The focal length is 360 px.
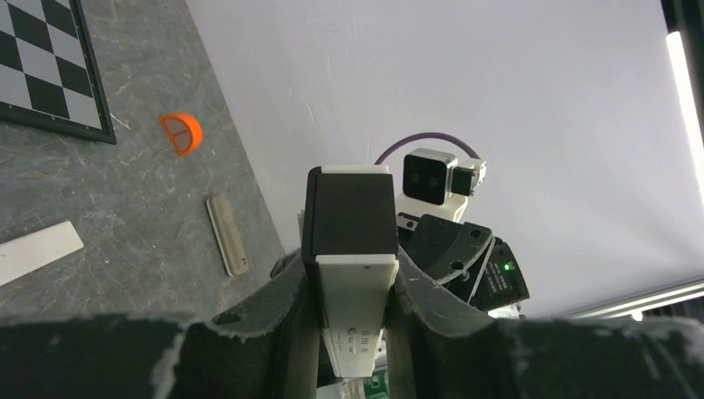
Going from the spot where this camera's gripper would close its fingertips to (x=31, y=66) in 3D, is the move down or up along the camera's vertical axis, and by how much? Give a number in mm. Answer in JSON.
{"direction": "up", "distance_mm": 143}

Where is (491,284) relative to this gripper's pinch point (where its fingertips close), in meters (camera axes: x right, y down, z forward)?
(0.121, 0.056, 0.168)

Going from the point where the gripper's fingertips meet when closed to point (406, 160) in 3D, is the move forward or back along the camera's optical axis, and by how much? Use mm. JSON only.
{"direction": "forward", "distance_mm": 167}

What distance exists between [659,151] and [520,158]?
0.294 meters

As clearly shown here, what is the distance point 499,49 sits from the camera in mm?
764

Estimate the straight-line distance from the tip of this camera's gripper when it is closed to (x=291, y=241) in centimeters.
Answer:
73.1

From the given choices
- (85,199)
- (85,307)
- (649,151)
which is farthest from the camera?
(649,151)

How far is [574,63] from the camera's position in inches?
29.76

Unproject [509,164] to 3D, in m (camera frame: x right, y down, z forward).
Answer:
(0.341, -0.082, 0.805)

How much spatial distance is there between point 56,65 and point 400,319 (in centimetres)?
44.5

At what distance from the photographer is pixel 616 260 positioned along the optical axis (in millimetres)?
824

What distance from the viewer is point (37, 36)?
1.134 feet

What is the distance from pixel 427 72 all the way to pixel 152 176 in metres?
0.583

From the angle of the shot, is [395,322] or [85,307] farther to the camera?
[85,307]

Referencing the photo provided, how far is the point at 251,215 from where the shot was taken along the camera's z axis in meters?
0.728

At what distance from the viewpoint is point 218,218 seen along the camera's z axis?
574mm

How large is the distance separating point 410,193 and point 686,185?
81.3 cm

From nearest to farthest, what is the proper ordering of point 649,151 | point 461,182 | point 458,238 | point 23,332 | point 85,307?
point 23,332 → point 458,238 → point 461,182 → point 85,307 → point 649,151

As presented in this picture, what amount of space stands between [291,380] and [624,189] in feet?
3.113

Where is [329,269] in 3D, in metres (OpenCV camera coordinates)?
(-0.007, 0.017, 0.088)

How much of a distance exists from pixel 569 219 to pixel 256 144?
74.2 centimetres

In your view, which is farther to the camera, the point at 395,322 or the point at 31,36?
the point at 31,36

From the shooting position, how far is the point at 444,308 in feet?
0.257

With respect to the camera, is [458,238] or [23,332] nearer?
[23,332]

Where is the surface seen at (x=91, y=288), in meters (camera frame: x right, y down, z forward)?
(-0.253, 0.083, 0.338)

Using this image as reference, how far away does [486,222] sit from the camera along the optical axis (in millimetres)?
833

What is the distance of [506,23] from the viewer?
0.754 m
